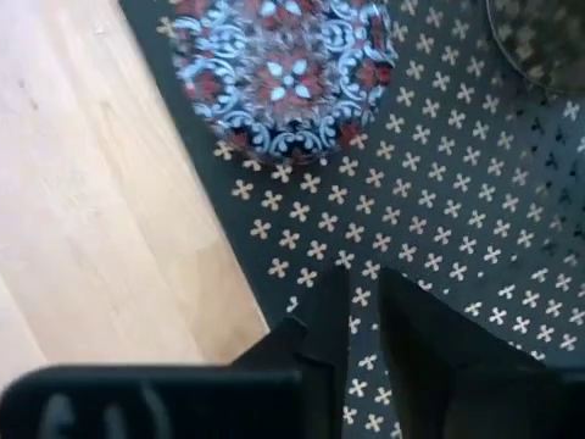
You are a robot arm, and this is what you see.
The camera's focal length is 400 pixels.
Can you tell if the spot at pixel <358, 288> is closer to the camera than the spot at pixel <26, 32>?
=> Yes.
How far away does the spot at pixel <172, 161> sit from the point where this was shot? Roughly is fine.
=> 283 mm.
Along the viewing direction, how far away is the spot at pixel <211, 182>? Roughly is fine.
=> 149 mm.
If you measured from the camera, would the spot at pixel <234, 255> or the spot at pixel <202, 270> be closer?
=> The spot at pixel <234, 255>.
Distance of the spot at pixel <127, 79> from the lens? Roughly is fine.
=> 279 mm.
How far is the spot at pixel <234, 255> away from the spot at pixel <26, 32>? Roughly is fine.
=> 241 mm.
